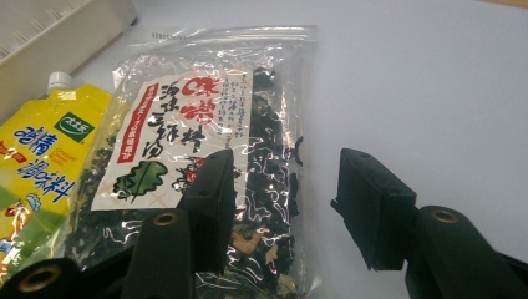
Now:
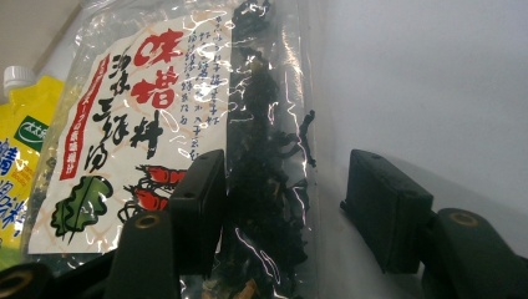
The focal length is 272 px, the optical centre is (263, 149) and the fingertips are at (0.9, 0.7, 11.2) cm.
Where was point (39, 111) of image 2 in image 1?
[79, 110]
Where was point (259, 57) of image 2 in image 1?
[266, 103]
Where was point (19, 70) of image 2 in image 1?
[62, 76]
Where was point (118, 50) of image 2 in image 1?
[166, 82]
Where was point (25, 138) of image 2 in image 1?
[65, 129]
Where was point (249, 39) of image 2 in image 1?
[263, 91]
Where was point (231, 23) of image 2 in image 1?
[252, 79]
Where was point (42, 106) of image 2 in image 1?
[83, 107]
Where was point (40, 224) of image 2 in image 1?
[102, 191]
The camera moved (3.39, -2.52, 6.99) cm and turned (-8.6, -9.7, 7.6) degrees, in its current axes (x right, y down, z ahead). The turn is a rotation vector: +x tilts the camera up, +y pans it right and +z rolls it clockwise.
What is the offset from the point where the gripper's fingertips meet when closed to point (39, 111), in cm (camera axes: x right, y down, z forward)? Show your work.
Same point in image 1: (79, 110)
Lens distortion: small
Without the rotation = (79, 110) rotated by (8.6, 9.7, -7.6) degrees = (130, 93)
Parallax in x = 130 - 39 = 91 px
Pixels from centre = 130 - 263 = -133 px
Depth = (focal length * move right - pixels from centre * move ahead) / parallax = (272 * 3.39 - (-133) * 6.99) / 91 = (922.08 - (-929.67)) / 91 = 1851.75 / 91 = 20.3 cm
Right of the camera ≈ -17.0 cm
Down from the camera ≈ -2.9 cm
Offset = (right, down, depth) - fingertips = (-17.0, -2.9, 20.3) - (0.9, 0.7, 11.2) = (-17.9, -3.6, 9.1) cm
Would closing now pinch that exact spot? no
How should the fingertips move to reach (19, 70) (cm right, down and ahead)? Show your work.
Same point in image 1: (62, 76)
Lens distortion: small
Without the rotation = (62, 76) rotated by (8.6, 9.7, -7.6) degrees = (110, 64)
Parallax in x = 110 - 19 = 91 px
Pixels from centre = 110 - 263 = -153 px
Depth = (focal length * move right - pixels from centre * move ahead) / parallax = (272 * 3.39 - (-153) * 6.99) / 91 = (922.08 - (-1069.47)) / 91 = 1991.55 / 91 = 21.9 cm
Right of the camera ≈ -19.9 cm
Down from the camera ≈ -6.4 cm
Offset = (right, down, depth) - fingertips = (-19.9, -6.4, 21.9) - (0.9, 0.7, 11.2) = (-20.8, -7.1, 10.7) cm
Would closing now pinch that exact spot? no
